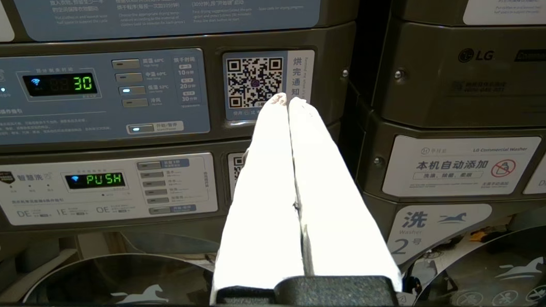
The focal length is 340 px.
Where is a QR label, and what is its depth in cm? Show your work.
Position in the image: (254, 77)
Edges: (224, 89), (312, 85)
Size in pixels = sqrt((312 - 224)**2 + (89 - 85)**2) = 88 px
Physical size ~ 10.1 cm
Distance from the camera = focal length * physical size / size in pixels = 340 * 10.1 / 88 = 39.0 cm
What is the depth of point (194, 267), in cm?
57.0
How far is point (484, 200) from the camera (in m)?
0.51
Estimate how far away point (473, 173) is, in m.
0.48
